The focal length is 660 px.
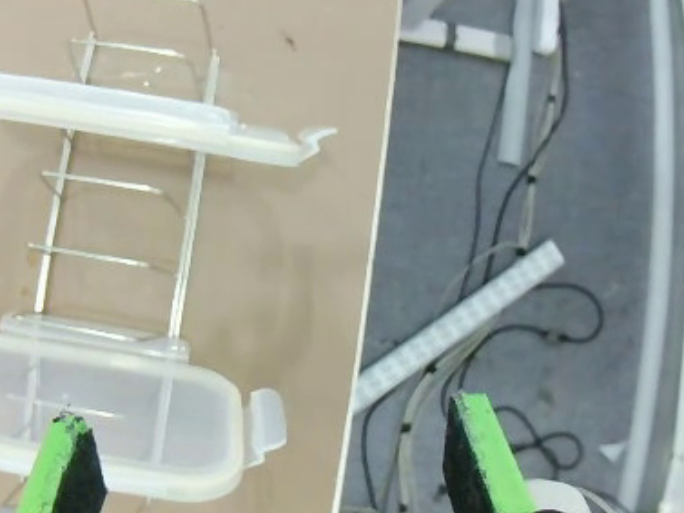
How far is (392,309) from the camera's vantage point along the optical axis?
1.321 m

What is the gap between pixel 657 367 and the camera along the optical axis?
138.2 centimetres

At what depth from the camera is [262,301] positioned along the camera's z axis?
42.6 centimetres

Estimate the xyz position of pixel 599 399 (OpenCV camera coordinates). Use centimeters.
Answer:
(58.2, 31.6, 138.0)

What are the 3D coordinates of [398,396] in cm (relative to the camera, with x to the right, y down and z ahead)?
(11.6, 28.2, 131.4)

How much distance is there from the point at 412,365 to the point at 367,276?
0.890 meters

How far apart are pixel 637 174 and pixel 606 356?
43.3cm

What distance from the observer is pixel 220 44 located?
0.438 metres

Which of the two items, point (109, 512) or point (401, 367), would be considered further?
point (401, 367)

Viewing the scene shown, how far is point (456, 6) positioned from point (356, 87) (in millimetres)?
1090

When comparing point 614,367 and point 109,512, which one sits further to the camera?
point 614,367

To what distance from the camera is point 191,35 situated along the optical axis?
0.435 metres

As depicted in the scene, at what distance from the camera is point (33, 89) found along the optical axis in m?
0.263

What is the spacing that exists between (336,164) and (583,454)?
3.878ft

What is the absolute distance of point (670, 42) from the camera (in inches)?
58.53

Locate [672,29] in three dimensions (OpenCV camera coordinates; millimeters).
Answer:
(861, -588, 1494)

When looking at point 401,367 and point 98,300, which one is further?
point 401,367

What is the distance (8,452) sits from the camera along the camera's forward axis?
0.258m

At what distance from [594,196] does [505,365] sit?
438 mm

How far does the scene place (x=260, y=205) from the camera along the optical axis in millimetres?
432

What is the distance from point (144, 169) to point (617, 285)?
1.254m
